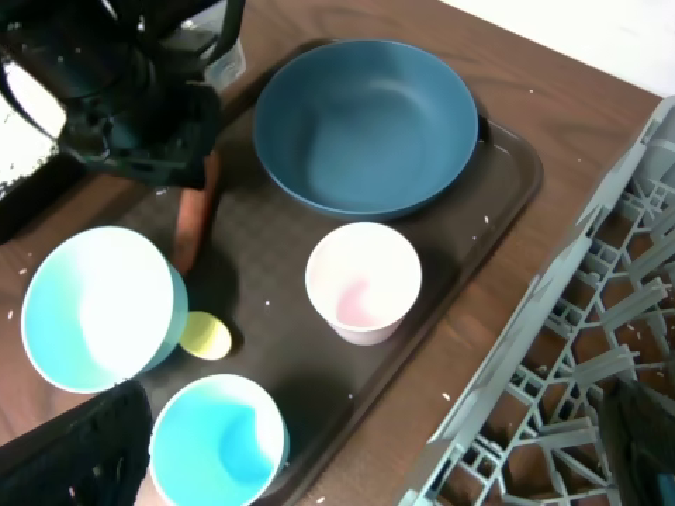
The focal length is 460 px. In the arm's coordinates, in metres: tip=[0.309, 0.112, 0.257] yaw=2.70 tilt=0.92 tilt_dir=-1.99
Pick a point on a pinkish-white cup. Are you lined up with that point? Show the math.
Pinkish-white cup: pixel (364, 271)
Where the gripper would land, going straight down: (375, 472)
Gap right in the picture: about -0.008 m
Gap up in the picture: about 0.139 m
Picture right, in the arm's axes = (cos(yaw), sin(yaw)) = (cos(2.70), sin(2.70)) = (-0.904, 0.427)
Picture up, in the arm's axes = (-sin(yaw), cos(yaw)) = (-0.427, -0.904)
Move = gap right * picture right + gap up * picture up = -0.008 * (-0.904, 0.427) + 0.139 * (-0.427, -0.904) = (-0.052, -0.129) m
New position = tip + move = (0.309, 0.112) + (-0.052, -0.129) = (0.257, -0.017) m
Length of the move = sqrt((-0.052)^2 + (-0.129)^2) = 0.139 m
Lined up (within 0.02 m)? 0.139 >= 0.02, so no
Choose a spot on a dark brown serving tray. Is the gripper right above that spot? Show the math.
Dark brown serving tray: pixel (324, 377)
Where the gripper would land, going straight down: (375, 472)
Gap right in the picture: about -0.040 m
Gap up in the picture: about 0.066 m
Picture right, in the arm's axes = (cos(yaw), sin(yaw)) = (cos(2.70), sin(2.70)) = (-0.904, 0.427)
Picture up, in the arm's axes = (-sin(yaw), cos(yaw)) = (-0.427, -0.904)
Move = gap right * picture right + gap up * picture up = -0.040 * (-0.904, 0.427) + 0.066 * (-0.427, -0.904) = (0.008, -0.077) m
New position = tip + move = (0.309, 0.112) + (0.008, -0.077) = (0.317, 0.035) m
Length of the move = sqrt(0.008^2 + (-0.077)^2) = 0.077 m
Lined up (within 0.02 m)? 0.077 >= 0.02, so no
